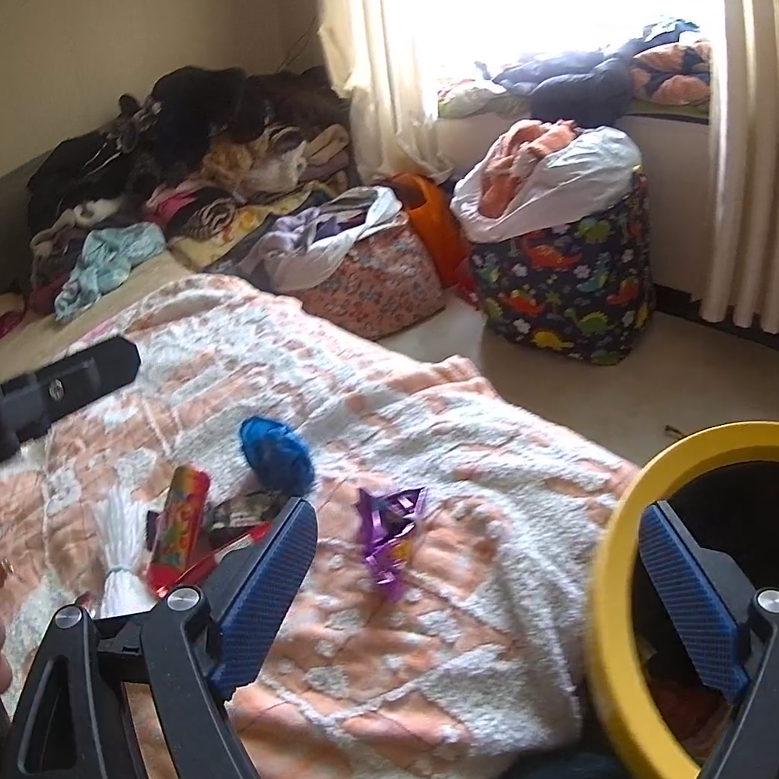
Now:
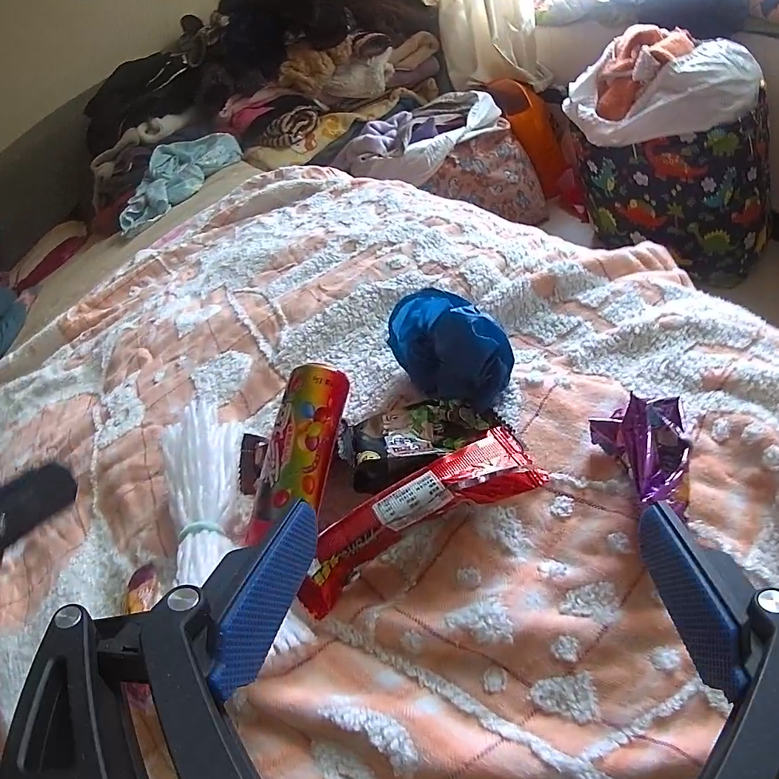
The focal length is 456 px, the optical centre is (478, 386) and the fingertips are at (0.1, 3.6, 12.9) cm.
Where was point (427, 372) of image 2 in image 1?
[262, 471]
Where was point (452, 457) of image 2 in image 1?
[261, 528]
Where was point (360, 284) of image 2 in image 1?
[230, 401]
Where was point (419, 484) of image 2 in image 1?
[241, 543]
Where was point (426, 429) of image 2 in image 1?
[256, 509]
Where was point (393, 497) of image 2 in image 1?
[225, 550]
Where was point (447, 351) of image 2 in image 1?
[269, 458]
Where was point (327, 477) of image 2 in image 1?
[195, 538]
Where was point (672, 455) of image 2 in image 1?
[396, 528]
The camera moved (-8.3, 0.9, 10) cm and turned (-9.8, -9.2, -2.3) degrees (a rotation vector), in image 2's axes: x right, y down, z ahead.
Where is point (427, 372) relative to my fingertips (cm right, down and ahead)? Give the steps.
Same point in image 1: (262, 471)
Lens distortion: too large to triangulate
Depth by eye ~ 23.0 cm
Right of the camera = (x - centre x) * depth / focal length = (427 - 478) * 23.0 / 456 = -2.6 cm
Down from the camera = (y - centre y) * depth / focal length = (372 - 386) * 23.0 / 456 = -0.7 cm
Offset = (right, down, depth) - fingertips = (-2.6, -0.7, 23.0) - (0.1, 3.6, 12.9) = (-2.7, -4.3, 10.1) cm
If I closed now, would that point be between the fingertips? no
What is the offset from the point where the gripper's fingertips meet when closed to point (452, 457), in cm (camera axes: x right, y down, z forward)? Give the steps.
Same point in image 1: (261, 528)
Lens distortion: too large to triangulate
Depth by eye ~ 17.2 cm
Right of the camera = (x - centre x) * depth / focal length = (452 - 478) * 17.2 / 456 = -1.0 cm
Down from the camera = (y - centre y) * depth / focal length = (457 - 386) * 17.2 / 456 = 2.7 cm
Offset = (right, down, depth) - fingertips = (-1.0, 2.7, 17.2) - (0.1, 3.6, 12.9) = (-1.1, -0.9, 4.3) cm
If I closed now, would that point be between the fingertips? no
